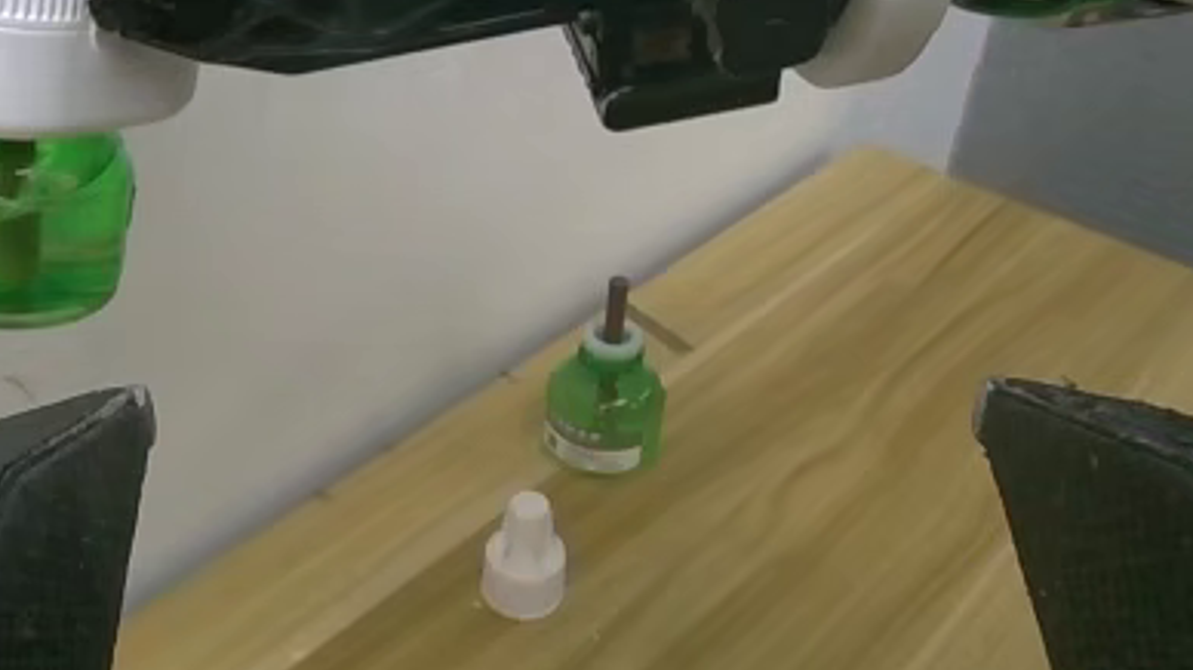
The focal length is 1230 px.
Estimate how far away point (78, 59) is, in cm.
18.9
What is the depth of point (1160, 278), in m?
0.616
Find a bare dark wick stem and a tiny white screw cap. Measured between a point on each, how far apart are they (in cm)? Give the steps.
Bare dark wick stem: pixel (616, 308), depth ≈ 47.0 cm
Tiny white screw cap: pixel (524, 557), depth ≈ 42.5 cm
Offset in the image plane ≈ 9.4 cm
Depth offset = 47.0 − 42.5 = 4.5 cm
Straight-line distance = √(offset in the image plane² + depth offset²) = √(9.4² + 4.5²) = 10.4 cm
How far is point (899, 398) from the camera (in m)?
0.534
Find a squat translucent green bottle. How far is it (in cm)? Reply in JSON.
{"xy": [4, 207], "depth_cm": 20.8}
